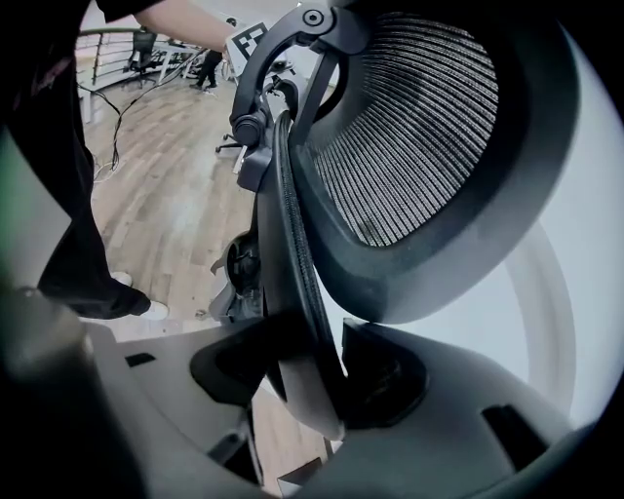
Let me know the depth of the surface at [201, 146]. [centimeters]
124 cm
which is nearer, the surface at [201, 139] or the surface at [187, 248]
The surface at [187, 248]
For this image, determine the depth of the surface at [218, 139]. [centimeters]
146 cm
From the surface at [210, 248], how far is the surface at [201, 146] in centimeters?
129 cm
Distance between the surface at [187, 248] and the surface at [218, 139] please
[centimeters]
157 cm
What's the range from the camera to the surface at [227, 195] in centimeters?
124 cm
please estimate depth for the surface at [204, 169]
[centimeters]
117 cm
